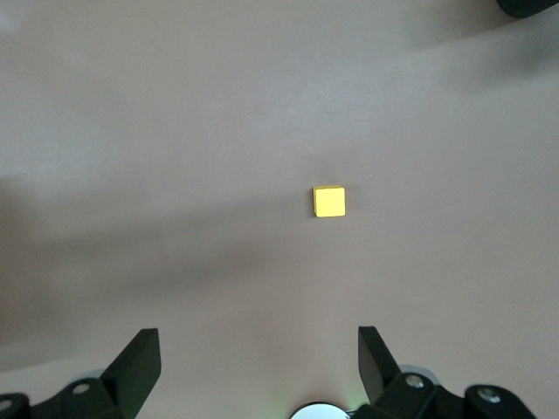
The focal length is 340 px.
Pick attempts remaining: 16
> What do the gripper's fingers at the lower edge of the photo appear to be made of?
Black plastic or coated metal
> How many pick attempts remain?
16 pick attempts
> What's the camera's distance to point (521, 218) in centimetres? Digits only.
63.4
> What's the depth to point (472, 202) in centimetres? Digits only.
63.0
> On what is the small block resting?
The small block is resting on a plain, light grey surface.
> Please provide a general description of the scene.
A small yellow block sits alone near the middle of a pale, smooth surface marked by soft shadows. Two black gripper fingers enter from the lower corners, with part of a white rounded object between them at the bottom edge. Part of a dark object is also visible in the upper right corner.
